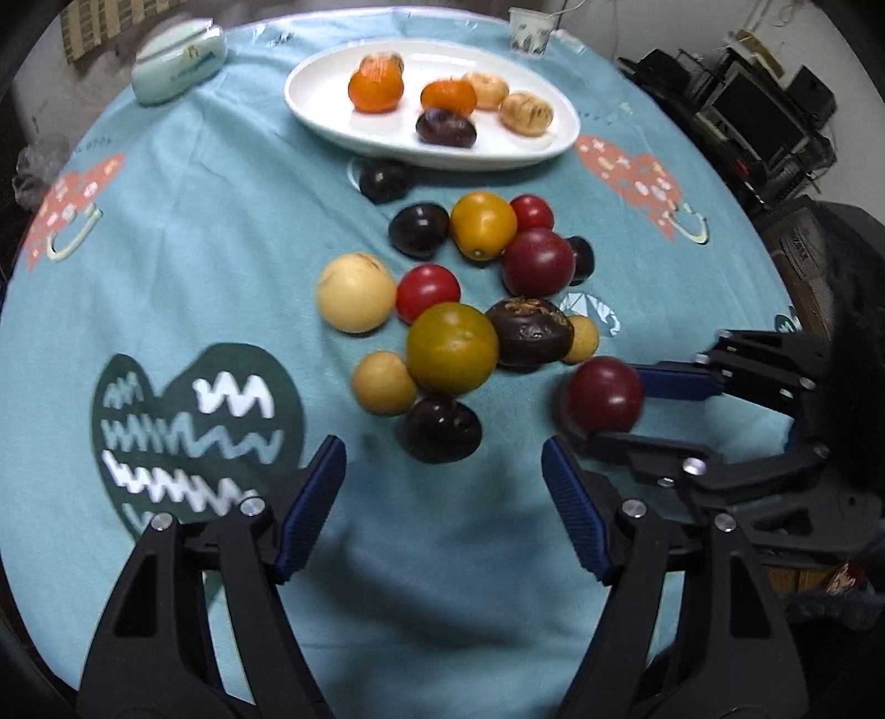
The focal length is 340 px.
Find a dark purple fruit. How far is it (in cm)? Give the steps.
Location: (441, 430)
Edges: (400, 430), (481, 430)
Size in pixels = 481 - 400 = 81 px
Real size ≈ 3.3 cm
Depth = focal length · real size / size in pixels = 340 · 3.3 / 81 = 13.9 cm
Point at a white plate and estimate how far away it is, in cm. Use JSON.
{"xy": [315, 90], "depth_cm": 21.5}
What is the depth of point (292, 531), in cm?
6.8
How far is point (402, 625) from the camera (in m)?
0.113
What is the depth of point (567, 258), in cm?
16.5
